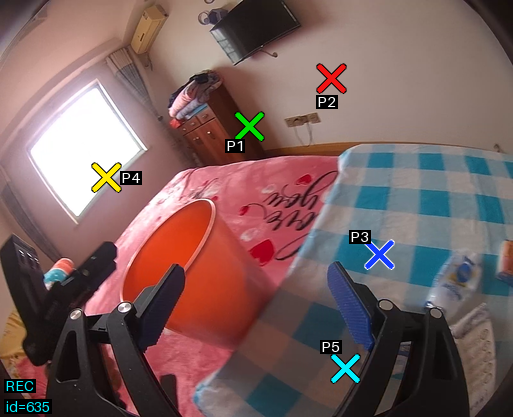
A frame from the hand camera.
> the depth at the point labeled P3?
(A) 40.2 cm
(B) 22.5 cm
B
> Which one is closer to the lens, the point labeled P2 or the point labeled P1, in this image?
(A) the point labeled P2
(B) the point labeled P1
A
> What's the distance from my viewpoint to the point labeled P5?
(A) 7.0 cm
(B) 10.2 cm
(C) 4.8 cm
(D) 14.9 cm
D
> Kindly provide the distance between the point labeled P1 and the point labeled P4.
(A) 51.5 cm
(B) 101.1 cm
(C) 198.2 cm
C
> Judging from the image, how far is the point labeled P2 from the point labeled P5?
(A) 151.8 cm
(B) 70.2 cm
A
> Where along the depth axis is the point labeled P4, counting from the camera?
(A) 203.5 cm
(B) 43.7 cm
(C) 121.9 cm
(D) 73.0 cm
A
